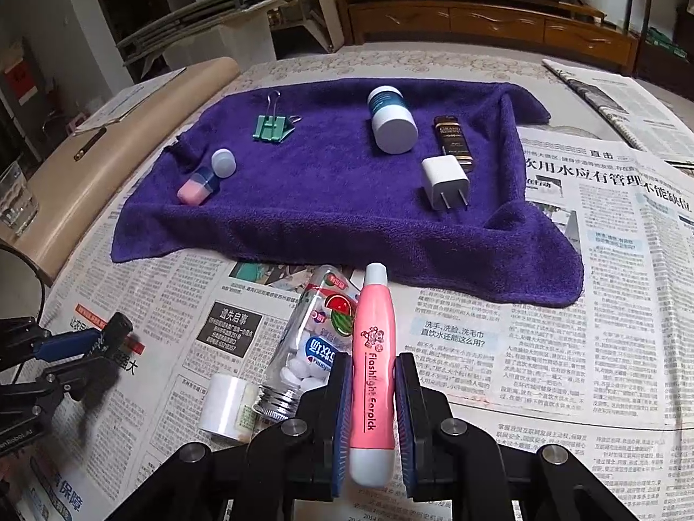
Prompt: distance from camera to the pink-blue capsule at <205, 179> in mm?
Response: 261

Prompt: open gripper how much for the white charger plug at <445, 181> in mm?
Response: 30

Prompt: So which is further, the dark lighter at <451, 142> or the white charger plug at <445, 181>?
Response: dark lighter

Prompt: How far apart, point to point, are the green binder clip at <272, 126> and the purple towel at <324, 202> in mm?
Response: 130

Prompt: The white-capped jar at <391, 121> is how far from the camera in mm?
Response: 240

